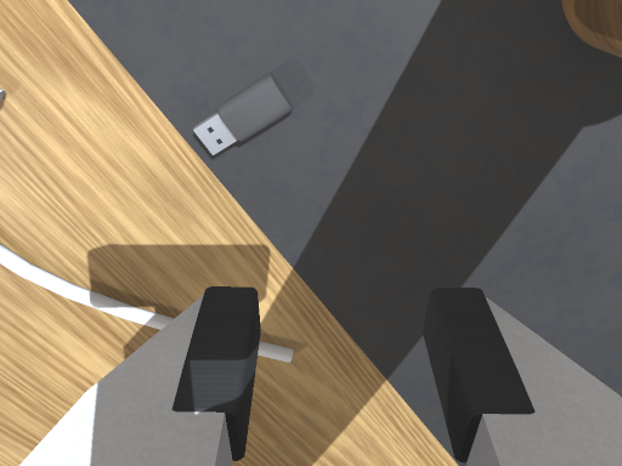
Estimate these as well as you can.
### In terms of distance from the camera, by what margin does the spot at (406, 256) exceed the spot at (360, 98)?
About 4 cm.

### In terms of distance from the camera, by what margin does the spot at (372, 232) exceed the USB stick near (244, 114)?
About 4 cm.

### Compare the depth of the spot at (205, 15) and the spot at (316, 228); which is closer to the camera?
The spot at (205, 15).

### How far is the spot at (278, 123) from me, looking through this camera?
About 18 cm.

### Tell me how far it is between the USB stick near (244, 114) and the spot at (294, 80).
About 2 cm.

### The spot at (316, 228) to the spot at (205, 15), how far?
About 9 cm.

